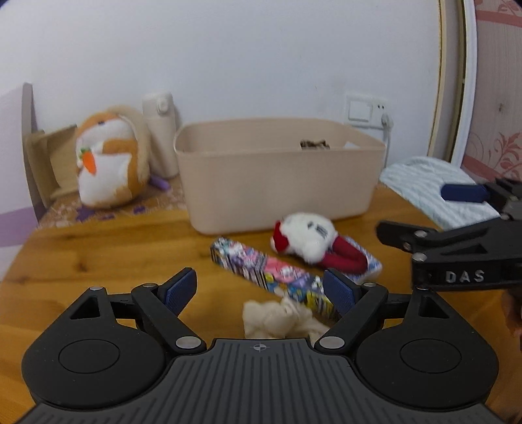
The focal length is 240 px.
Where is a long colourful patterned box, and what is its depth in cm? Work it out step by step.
Pixel: (268, 277)
Endpoints: (268, 291), (282, 262)
Apparent span = sqrt((282 - 268)^2 + (291 - 262)^2) = 32 px
Actual span: about 3.2 cm
Distance from the camera = focal length * actual span / apparent span = 240 * 3.2 / 32 = 24.0 cm
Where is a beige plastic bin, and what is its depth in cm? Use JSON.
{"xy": [277, 176], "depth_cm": 27.5}
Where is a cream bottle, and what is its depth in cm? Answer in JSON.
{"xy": [161, 130], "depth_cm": 42.9}
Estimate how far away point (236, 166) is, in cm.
25.8
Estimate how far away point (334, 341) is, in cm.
6.1
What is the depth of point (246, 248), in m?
0.266
